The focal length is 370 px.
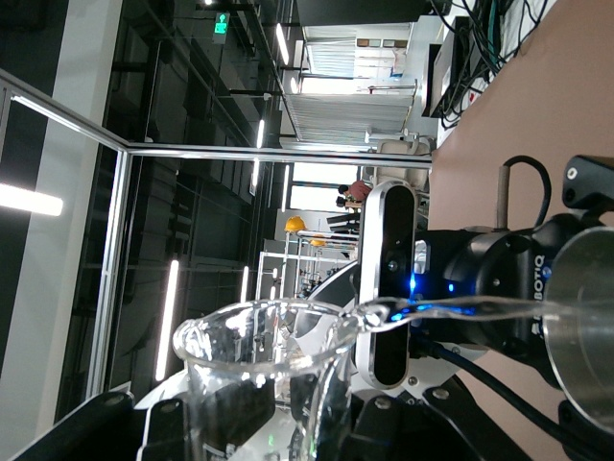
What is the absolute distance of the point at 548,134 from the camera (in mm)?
529

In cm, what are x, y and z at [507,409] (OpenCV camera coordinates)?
(31.2, 27.8, 57.6)

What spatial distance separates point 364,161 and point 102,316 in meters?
1.099

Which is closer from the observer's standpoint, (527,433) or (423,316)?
(423,316)

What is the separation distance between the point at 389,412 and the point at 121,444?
72 mm

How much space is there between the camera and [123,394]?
10.2 cm

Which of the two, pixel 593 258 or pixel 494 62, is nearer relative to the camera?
pixel 593 258

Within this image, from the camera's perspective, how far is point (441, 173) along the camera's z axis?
113.8 centimetres

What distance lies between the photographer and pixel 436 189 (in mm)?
1196

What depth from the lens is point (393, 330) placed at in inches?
8.39

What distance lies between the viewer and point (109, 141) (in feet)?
4.237

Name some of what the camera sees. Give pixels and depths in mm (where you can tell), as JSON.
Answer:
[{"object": "steel cup", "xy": [586, 331], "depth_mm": 147}, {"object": "clear glass beaker", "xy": [264, 379]}]

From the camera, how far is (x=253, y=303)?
0.457 ft

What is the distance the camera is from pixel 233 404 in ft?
0.309

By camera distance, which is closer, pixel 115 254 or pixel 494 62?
pixel 494 62

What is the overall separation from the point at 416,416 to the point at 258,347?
0.059 m

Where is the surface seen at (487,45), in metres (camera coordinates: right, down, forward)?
(0.358, -0.373, 0.737)

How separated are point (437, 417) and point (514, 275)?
5.18 inches
